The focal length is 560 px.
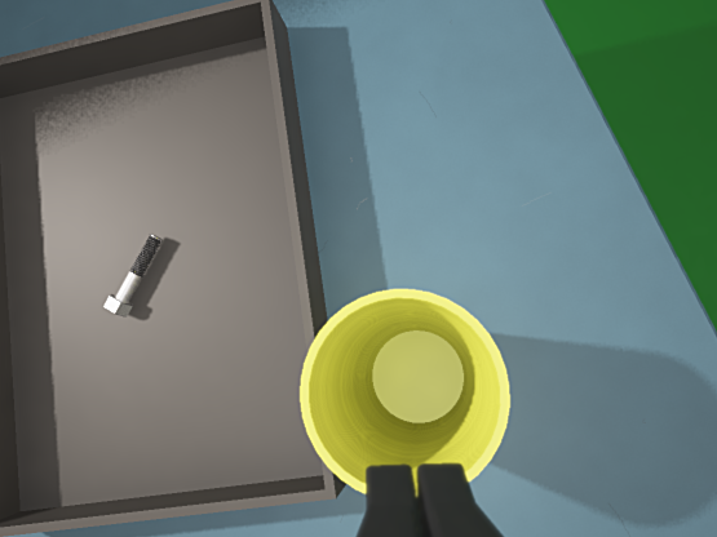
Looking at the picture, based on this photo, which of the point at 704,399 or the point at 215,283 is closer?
the point at 704,399

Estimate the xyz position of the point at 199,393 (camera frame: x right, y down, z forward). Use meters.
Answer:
(-0.083, 0.065, 0.294)

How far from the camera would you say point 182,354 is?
298 millimetres

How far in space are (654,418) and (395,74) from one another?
8.44 inches

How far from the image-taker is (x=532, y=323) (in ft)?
0.895

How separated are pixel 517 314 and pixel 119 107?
24.9 cm

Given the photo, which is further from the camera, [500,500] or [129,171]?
[129,171]

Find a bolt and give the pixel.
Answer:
[133,279]

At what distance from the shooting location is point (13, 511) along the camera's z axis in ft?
0.980

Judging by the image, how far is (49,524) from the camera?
0.878ft

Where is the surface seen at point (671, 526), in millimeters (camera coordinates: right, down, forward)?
(142, 117, 252)

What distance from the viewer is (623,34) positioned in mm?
920

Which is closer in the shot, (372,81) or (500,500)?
(500,500)

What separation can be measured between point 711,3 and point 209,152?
0.957 meters

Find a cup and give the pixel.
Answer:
(403, 386)

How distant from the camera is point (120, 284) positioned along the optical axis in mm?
309

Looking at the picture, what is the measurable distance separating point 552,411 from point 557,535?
5.7 cm

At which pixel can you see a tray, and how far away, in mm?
(200, 309), 299 mm

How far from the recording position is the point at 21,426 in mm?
309

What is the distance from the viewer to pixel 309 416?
0.649 ft
